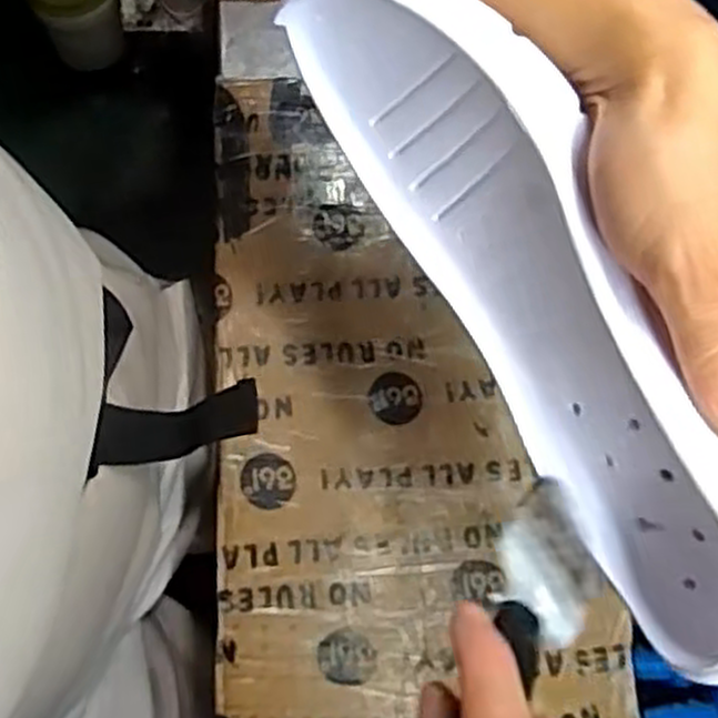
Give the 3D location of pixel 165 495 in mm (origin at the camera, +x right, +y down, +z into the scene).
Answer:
(-132, 90, 603)

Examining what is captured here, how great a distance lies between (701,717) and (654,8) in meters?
0.502

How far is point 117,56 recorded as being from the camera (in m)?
0.670

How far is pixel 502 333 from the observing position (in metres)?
0.372

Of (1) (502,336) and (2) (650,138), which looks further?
(1) (502,336)

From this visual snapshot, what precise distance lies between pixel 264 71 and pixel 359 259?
144 mm

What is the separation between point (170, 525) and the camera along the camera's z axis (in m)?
0.610

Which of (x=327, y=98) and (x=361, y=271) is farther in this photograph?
(x=361, y=271)

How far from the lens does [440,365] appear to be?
0.576 meters

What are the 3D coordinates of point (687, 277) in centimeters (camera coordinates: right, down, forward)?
(9.9, -2.7, 28.1)

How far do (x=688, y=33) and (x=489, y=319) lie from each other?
0.139m

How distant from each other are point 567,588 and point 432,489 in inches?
8.95

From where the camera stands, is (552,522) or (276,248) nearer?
(552,522)

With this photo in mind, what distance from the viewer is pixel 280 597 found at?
0.552m

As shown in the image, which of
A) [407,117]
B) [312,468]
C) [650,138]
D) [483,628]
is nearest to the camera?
[650,138]

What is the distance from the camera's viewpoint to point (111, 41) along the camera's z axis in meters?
0.645

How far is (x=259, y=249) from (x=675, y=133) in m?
0.327

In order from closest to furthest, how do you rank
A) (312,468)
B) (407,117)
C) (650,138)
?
(650,138)
(407,117)
(312,468)

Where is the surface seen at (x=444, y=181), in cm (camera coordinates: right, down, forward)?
(3.5, -7.4, 35.5)

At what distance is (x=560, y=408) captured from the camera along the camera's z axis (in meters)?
0.366

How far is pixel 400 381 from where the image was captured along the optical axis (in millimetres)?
571

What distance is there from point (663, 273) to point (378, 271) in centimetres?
29.9

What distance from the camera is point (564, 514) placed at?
35.2 cm
